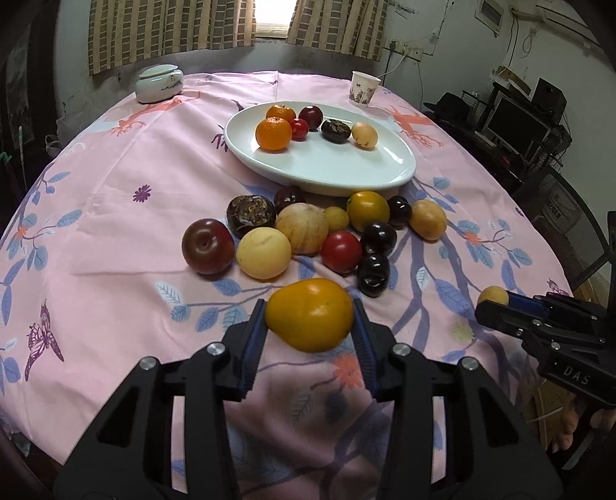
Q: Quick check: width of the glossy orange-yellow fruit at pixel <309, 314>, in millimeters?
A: 42 mm
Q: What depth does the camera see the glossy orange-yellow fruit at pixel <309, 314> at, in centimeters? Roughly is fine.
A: 10 cm
